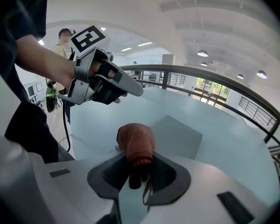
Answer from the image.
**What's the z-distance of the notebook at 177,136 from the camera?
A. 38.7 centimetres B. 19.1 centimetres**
B

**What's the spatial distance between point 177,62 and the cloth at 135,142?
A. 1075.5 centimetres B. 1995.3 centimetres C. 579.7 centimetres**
C

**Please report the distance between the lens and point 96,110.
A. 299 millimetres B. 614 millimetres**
A

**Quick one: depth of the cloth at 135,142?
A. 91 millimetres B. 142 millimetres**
A

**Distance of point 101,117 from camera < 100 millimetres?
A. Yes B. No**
B

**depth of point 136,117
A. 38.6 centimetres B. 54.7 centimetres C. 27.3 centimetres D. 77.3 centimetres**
C

